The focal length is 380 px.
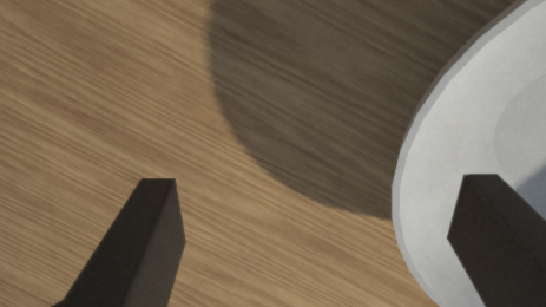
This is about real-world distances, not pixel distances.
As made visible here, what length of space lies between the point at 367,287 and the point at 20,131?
26.4 centimetres

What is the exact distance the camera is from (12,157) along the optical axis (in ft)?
0.908

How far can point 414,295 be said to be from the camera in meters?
0.261

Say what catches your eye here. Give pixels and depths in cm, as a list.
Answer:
- bowl [545, 130]: 18.5 cm

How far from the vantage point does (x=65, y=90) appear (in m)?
0.238

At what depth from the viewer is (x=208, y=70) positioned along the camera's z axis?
8.33 inches

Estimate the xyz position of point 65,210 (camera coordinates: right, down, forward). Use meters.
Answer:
(-0.158, 0.043, 0.292)

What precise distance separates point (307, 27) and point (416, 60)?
0.188ft

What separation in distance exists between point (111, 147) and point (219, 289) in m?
0.137

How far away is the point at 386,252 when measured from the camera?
248 millimetres

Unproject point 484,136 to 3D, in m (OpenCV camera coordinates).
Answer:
(0.108, -0.009, 0.192)

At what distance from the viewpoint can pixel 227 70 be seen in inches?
8.23

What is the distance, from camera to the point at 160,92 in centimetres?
22.5

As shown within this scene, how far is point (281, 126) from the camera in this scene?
219mm
